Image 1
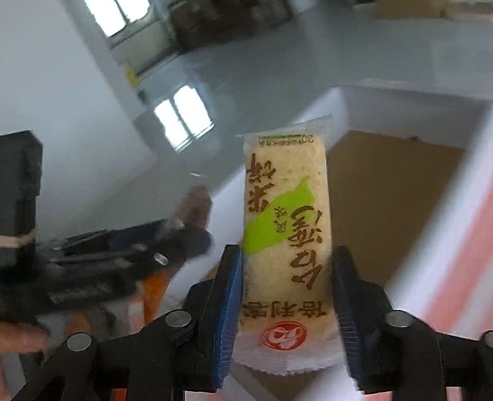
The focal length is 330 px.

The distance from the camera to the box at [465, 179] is 1.0 feet.
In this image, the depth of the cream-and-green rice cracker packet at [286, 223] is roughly 0.4 feet.
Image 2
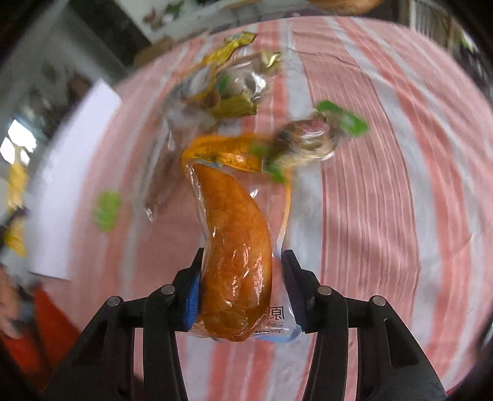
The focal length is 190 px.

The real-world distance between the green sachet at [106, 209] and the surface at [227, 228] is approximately 0.8 feet.
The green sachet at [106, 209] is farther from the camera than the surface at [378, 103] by 0.3 feet.
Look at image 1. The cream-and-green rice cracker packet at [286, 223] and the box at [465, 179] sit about 0.9 feet from each other.
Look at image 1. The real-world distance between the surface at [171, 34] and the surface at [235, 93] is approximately 8.4 feet.
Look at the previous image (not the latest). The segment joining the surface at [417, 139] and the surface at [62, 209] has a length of 6.8 feet.
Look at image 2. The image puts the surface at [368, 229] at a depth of 0.4 feet.
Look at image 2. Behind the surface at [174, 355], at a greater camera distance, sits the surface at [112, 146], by 0.9 feet.
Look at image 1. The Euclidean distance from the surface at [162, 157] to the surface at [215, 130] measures 1.4 feet.
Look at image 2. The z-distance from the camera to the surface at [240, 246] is 0.3 feet.
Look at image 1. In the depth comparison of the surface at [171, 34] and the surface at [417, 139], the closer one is the surface at [417, 139].
